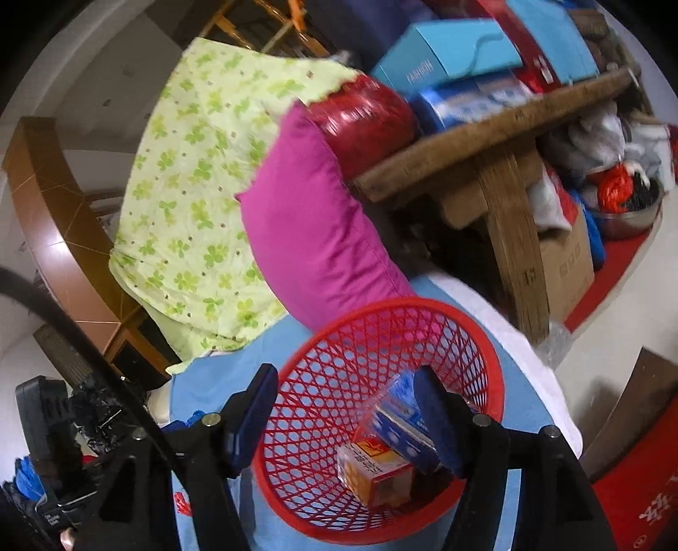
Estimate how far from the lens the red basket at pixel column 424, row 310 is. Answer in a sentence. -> I'd say 9.9 in.
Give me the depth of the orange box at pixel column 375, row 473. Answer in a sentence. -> I'd estimate 7.9 in.
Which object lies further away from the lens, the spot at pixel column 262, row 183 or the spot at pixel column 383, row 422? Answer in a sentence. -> The spot at pixel column 262, row 183 sits farther back.
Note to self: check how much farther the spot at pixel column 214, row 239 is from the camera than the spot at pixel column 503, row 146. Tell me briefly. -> Approximately 28.0 in.
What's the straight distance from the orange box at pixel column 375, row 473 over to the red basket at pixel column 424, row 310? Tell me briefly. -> Around 6.6 in, point to point.
